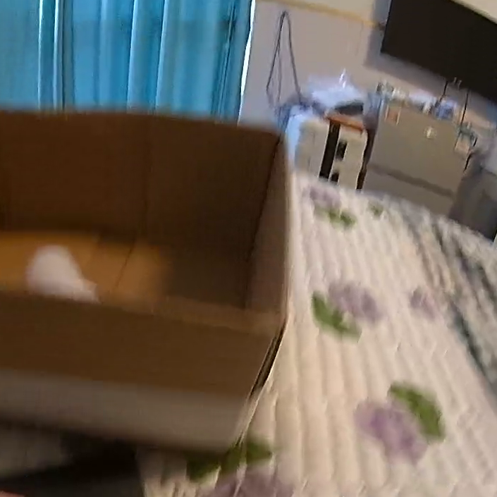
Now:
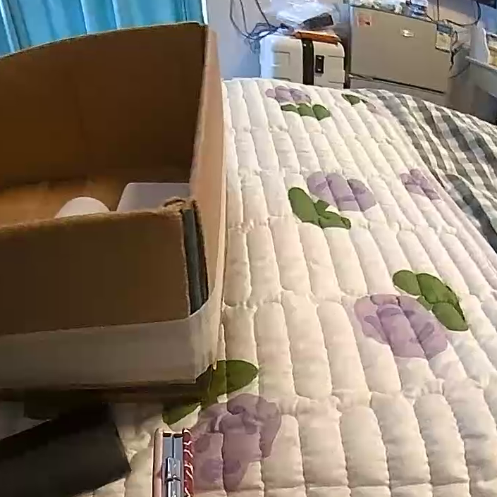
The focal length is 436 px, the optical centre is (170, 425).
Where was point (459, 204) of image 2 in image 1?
[451, 326]
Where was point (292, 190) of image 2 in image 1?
[315, 295]
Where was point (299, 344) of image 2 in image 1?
[309, 435]
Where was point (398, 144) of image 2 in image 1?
[409, 261]
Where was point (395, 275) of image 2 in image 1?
[391, 385]
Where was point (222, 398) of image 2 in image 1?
[241, 468]
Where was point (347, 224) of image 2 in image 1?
[358, 333]
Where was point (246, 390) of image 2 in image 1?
[262, 465]
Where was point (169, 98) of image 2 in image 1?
[231, 190]
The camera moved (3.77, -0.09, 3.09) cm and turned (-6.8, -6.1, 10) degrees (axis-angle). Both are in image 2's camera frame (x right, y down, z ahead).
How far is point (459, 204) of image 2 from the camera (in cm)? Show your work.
In image 1: (451, 326)
Lens distortion: too large to triangulate
Depth ≈ 22.1 cm
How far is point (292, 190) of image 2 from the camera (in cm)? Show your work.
In image 1: (315, 295)
Lens distortion: too large to triangulate
Depth ≈ 23.8 cm
